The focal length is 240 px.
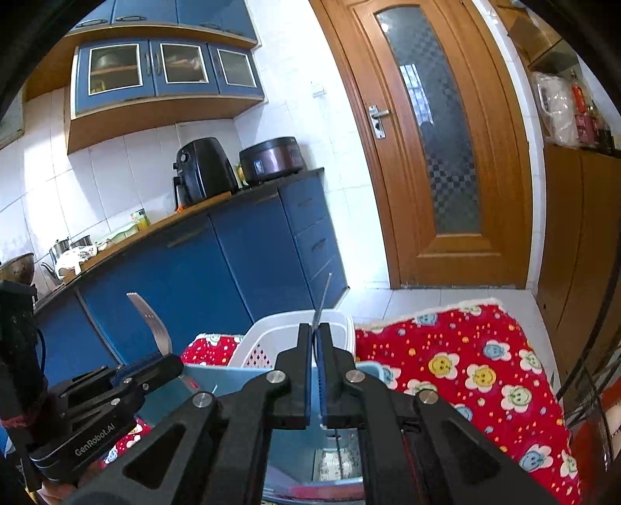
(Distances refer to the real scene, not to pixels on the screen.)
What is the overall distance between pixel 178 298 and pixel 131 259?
0.180 m

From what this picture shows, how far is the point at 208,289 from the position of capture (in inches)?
27.14

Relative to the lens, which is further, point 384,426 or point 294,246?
point 294,246

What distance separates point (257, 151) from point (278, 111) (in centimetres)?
40.6

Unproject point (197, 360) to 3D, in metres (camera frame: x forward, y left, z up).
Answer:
(0.377, 0.208, -0.164)

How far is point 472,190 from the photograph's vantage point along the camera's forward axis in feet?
3.036

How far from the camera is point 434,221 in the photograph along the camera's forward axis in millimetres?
1102

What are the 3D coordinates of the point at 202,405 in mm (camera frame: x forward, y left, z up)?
(61, 35, -43)

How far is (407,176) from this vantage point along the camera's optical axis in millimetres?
1059

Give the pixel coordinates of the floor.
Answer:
(423,303)

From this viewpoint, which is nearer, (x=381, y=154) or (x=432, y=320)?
(x=432, y=320)

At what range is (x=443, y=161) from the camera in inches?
36.83

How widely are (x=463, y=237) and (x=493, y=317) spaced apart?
3.247 feet

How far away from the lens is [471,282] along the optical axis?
1123 mm

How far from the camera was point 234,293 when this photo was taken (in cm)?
78.3

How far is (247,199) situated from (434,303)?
41.86 inches

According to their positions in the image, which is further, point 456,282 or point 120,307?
point 456,282

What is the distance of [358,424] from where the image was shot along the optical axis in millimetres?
66
